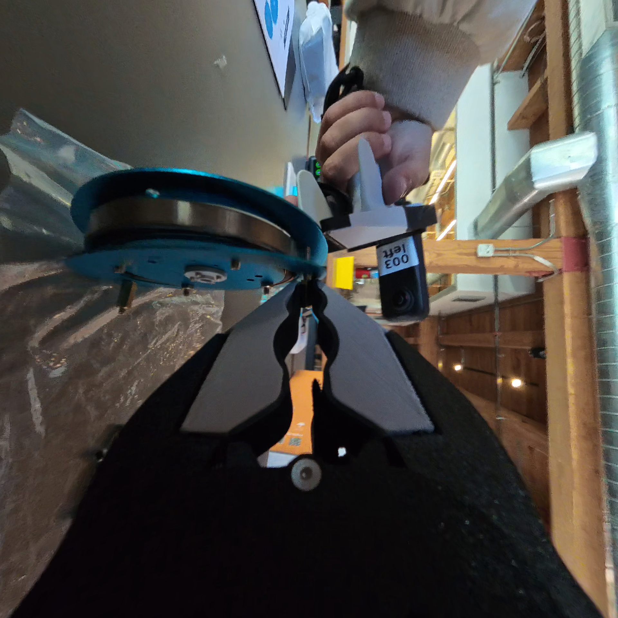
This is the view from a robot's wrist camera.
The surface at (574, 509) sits 219.2 cm from the camera.
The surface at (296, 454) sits 34.9 cm from the camera.
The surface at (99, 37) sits 13.3 cm from the camera.
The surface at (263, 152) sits 36.1 cm from the camera.
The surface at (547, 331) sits 260.7 cm from the camera.
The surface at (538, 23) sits 348.5 cm from the camera.
